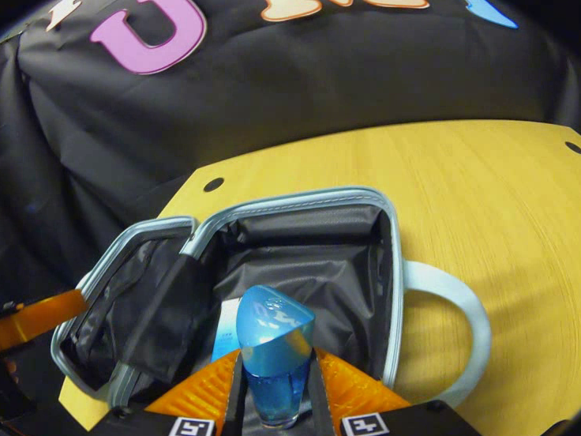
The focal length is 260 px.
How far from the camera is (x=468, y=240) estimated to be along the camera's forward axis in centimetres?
25.5

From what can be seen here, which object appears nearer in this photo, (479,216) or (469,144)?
(479,216)

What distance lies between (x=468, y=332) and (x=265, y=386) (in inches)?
8.07

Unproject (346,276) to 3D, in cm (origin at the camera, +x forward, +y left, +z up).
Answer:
(26.0, -6.1, -7.0)

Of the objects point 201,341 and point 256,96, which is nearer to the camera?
point 201,341

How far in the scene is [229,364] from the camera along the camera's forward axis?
0.109 m

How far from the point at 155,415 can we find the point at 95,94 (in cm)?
79.8

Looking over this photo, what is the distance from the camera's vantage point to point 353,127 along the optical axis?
1.839 feet

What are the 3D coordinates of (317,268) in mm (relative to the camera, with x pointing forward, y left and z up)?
(285, -32, -66)

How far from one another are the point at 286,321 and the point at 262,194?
38.9cm

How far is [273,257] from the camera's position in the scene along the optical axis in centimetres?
32.3

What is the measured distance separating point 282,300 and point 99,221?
673mm

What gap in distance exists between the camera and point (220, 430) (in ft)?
0.176

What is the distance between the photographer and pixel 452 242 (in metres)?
0.263

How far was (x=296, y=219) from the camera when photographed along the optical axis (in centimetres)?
30.2

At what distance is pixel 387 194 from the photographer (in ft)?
1.214

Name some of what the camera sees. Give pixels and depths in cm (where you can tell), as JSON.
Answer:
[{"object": "blue bottle", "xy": [274, 342], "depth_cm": 9.4}, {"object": "yellow wooden table", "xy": [519, 207]}]

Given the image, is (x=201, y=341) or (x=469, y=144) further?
(x=469, y=144)
